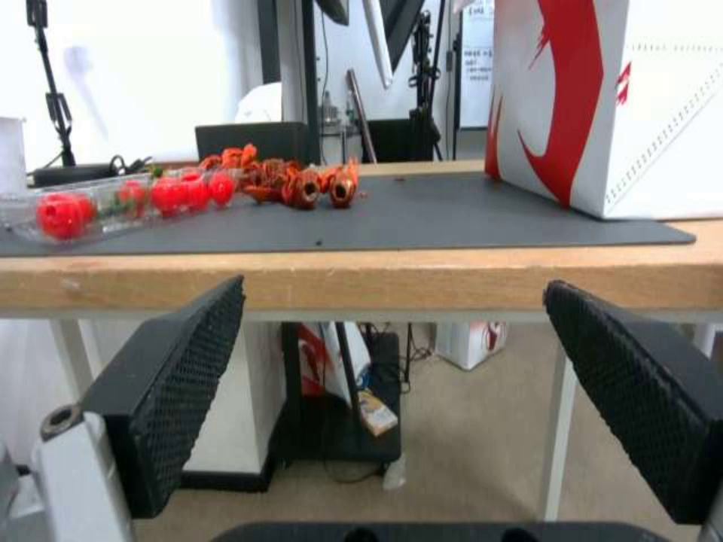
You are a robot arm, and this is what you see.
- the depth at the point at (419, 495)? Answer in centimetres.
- around 110.4 cm
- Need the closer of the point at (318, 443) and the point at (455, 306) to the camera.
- the point at (455, 306)
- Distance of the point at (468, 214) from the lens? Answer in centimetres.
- around 33.9 cm
